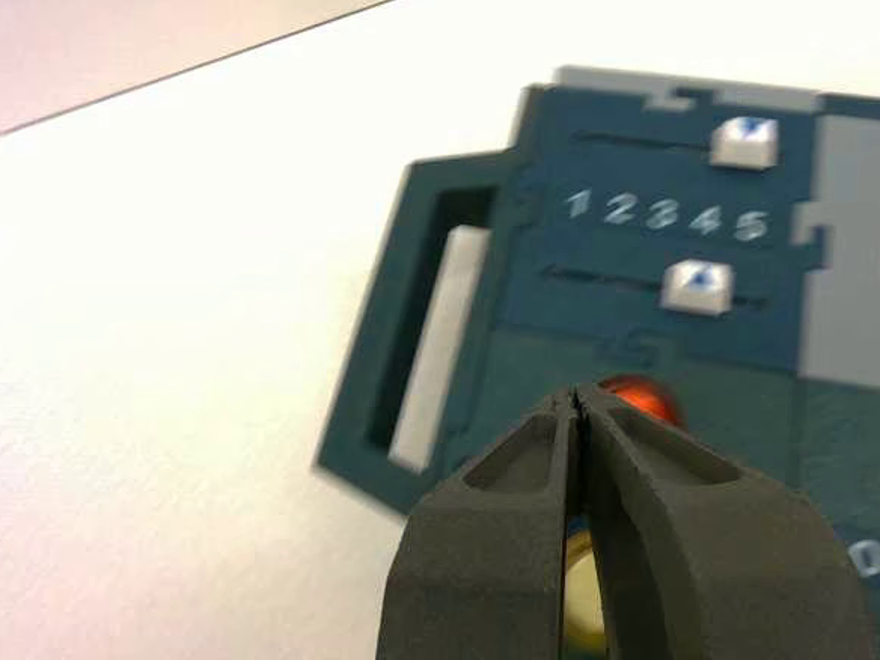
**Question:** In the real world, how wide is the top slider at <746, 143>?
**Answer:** 0.023 m

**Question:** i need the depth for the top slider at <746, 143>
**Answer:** 0.223 m

